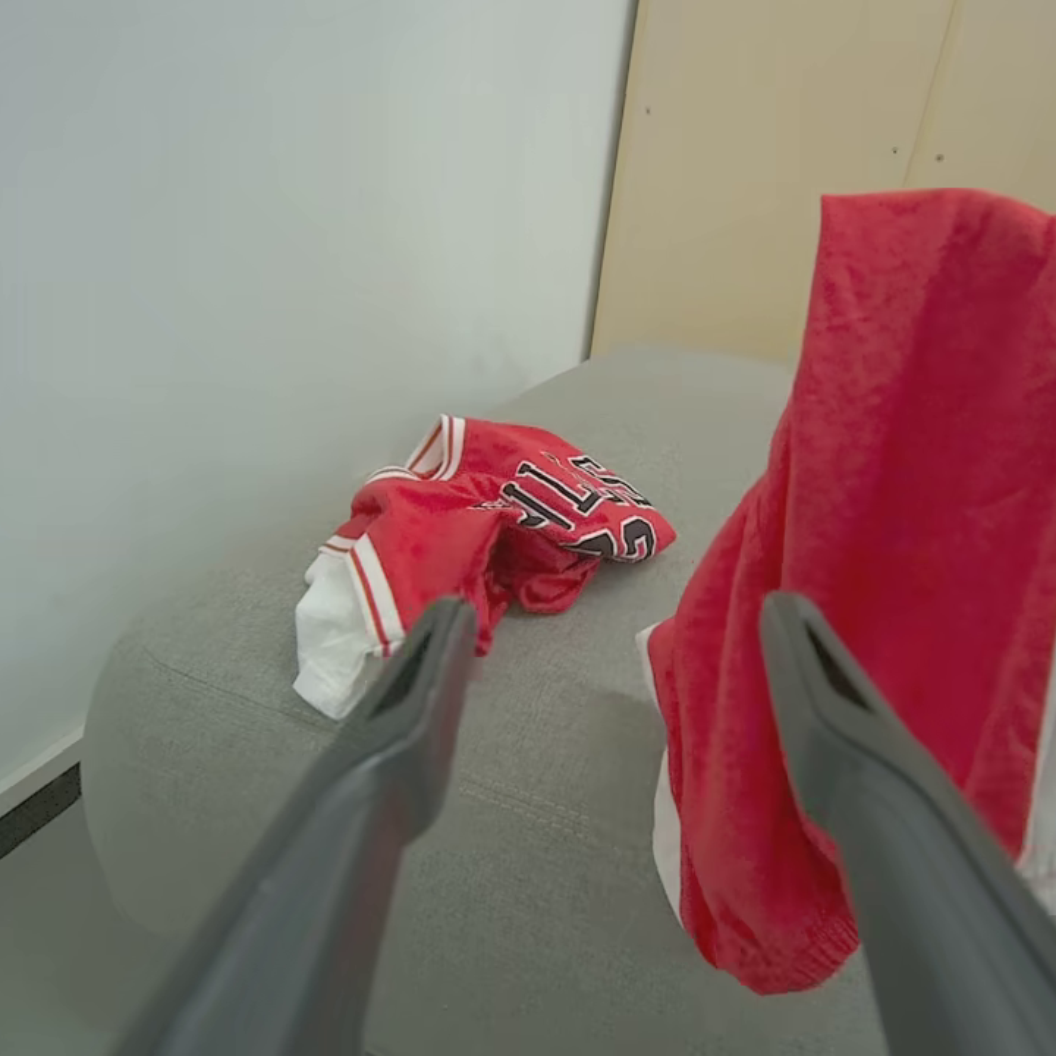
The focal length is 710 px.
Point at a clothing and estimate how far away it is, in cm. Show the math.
Pixel: (492, 522)
Edges: (297, 638), (591, 459)
Size in the image = sqrt((591 - 297)**2 + (638 - 459)**2) = 344 px
Real size ~ 22.0 cm
Distance = focal length * real size / size in the image = 710 * 22.0 / 344 = 45.4 cm
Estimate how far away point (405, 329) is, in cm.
98.8
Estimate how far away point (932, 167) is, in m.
1.067
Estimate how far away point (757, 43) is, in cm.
108.9
